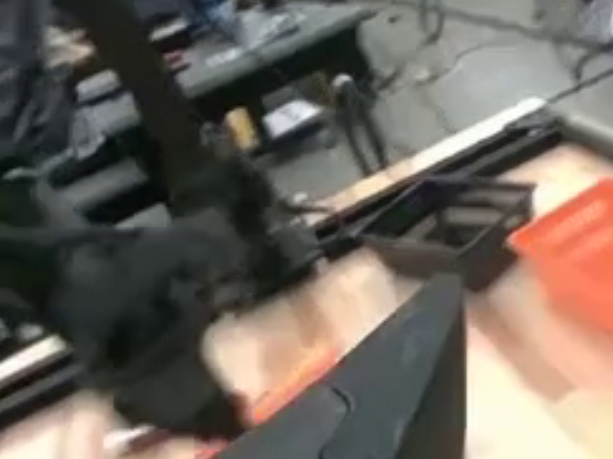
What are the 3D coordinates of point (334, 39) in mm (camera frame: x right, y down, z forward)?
(47, -311, 1340)

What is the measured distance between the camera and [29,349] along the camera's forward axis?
0.984 meters

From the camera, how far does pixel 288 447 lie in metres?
0.067

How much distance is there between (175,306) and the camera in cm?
46.0

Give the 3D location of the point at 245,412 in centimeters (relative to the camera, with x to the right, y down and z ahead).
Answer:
(-3.1, 10.1, 48.5)

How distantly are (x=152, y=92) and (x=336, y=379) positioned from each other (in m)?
0.729

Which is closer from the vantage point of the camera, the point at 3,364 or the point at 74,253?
the point at 74,253

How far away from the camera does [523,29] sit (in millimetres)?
4138

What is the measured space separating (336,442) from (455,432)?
0.028m

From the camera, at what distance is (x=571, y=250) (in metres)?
0.664

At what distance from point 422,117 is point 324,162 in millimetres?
497

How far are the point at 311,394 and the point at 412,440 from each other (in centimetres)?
1.1

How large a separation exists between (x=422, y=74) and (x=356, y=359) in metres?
4.210

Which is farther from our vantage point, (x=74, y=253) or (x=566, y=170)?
(x=566, y=170)

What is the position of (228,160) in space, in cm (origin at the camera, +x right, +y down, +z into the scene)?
(-7.3, -7.0, 84.2)

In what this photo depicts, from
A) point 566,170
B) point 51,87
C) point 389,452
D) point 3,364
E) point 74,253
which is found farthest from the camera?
point 3,364

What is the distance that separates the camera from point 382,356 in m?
0.082

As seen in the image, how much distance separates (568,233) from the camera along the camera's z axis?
26.10 inches

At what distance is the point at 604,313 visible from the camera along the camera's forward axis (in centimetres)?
56.2

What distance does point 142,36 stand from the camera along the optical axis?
75.5cm

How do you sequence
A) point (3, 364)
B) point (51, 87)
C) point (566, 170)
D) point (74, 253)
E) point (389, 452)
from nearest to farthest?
point (389, 452)
point (74, 253)
point (51, 87)
point (566, 170)
point (3, 364)

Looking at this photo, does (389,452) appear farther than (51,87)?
No

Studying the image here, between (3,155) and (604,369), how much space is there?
398 millimetres
